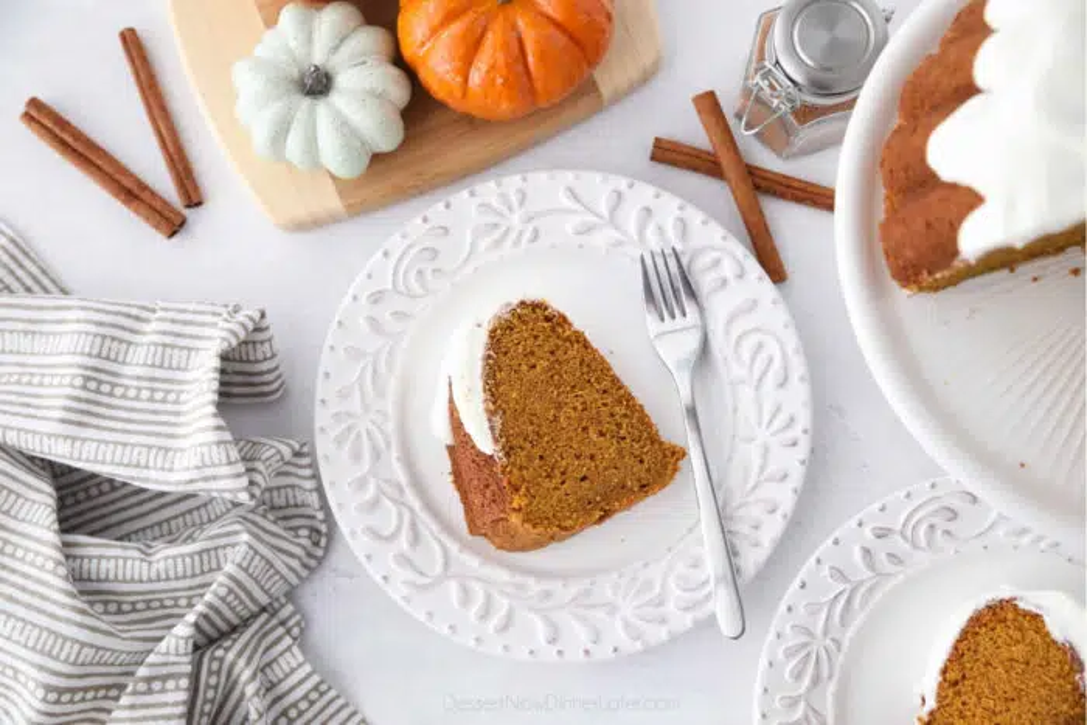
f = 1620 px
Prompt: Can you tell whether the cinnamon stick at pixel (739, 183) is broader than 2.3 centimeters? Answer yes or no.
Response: no

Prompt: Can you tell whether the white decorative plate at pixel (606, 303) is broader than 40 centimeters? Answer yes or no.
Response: no

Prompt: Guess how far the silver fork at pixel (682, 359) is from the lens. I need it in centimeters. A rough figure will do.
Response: 69 centimeters

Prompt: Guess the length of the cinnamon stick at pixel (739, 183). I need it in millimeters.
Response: 89 millimeters

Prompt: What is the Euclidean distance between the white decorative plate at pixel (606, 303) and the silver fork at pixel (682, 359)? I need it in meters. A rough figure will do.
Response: 0.04 meters

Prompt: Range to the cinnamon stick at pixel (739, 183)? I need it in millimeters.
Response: 710 millimeters

